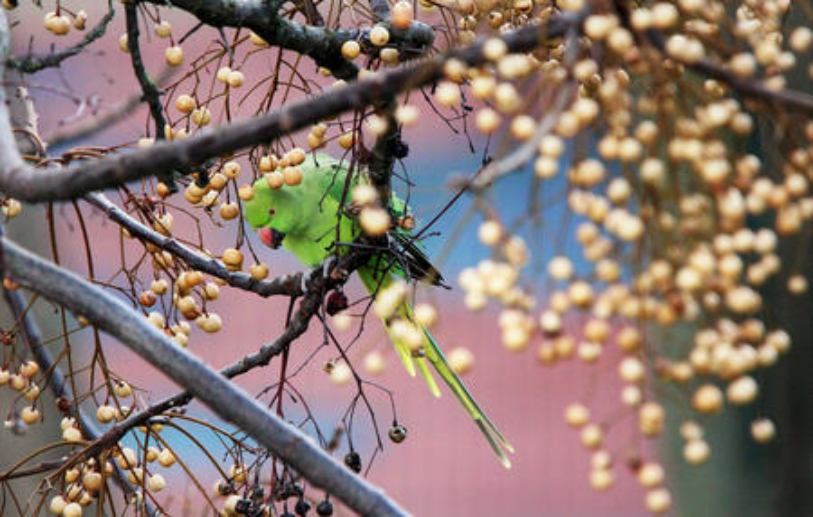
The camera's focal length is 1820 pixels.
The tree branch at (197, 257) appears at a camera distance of 126.7cm.
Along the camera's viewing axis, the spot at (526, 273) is 89.8cm out.
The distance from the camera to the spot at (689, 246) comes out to 88.0cm.
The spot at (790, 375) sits 169.1cm from the camera.
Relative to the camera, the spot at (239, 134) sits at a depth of 90.8cm.
